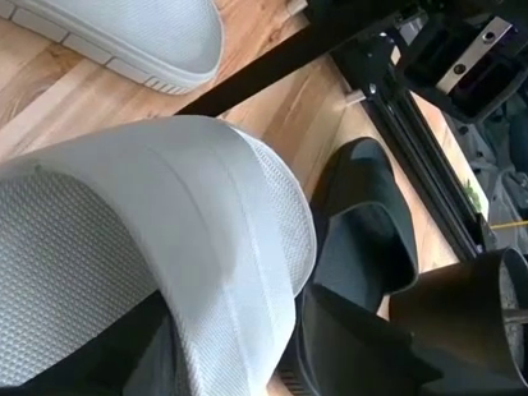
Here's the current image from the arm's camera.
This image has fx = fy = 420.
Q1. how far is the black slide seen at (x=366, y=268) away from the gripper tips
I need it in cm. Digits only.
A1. 25.6

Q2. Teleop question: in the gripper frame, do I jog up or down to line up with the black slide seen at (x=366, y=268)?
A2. down

